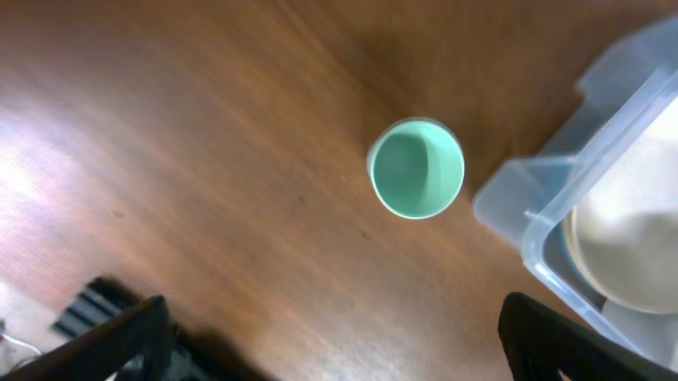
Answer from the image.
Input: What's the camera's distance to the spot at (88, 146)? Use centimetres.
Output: I'd say 33.8 cm.
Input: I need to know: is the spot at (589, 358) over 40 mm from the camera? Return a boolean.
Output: true
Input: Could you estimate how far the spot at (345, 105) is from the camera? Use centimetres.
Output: 35.0 cm from the camera.
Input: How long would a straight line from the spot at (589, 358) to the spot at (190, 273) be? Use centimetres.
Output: roughly 37.0 cm
